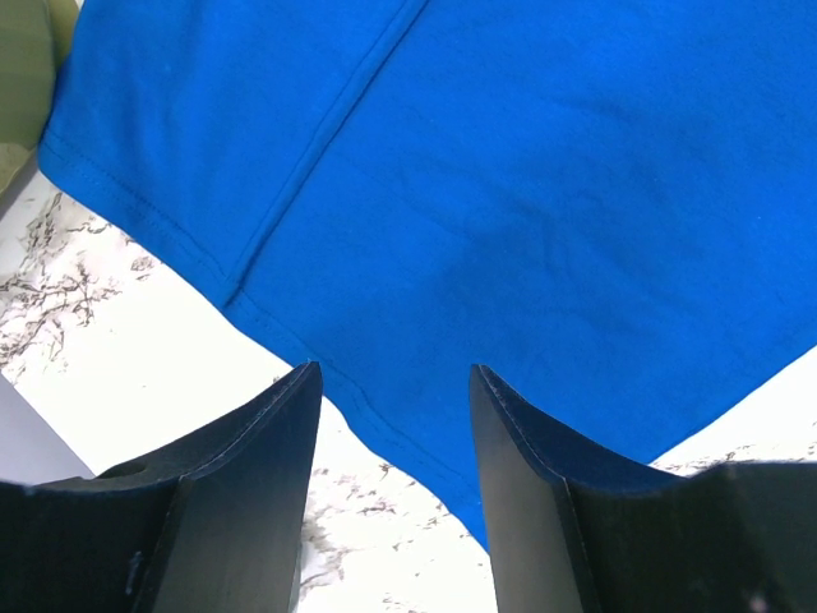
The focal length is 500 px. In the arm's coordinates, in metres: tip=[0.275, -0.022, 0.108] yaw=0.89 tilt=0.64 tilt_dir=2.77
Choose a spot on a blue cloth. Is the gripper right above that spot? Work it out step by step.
Blue cloth: at (559, 194)
Going straight down, the gripper lands at: (442, 301)
Offset right in the picture: about 0.049 m
Offset up in the picture: about 0.049 m
Picture right, in the arm's axes = (cos(yaw), sin(yaw)) = (cos(0.89), sin(0.89)) = (0.629, 0.777)
Picture up, in the arm's axes = (-sin(yaw), cos(yaw)) = (-0.777, 0.629)
Move = offset right * picture right + offset up * picture up = 0.049 * (0.629, 0.777) + 0.049 * (-0.777, 0.629) = (-0.007, 0.069) m
Target = tip + move = (0.275, -0.022) + (-0.007, 0.069) = (0.268, 0.047) m
Length of the move = sqrt((-0.007)^2 + 0.069^2) = 0.069 m
Lined up (within 0.02 m)? 0.069 >= 0.02, so no
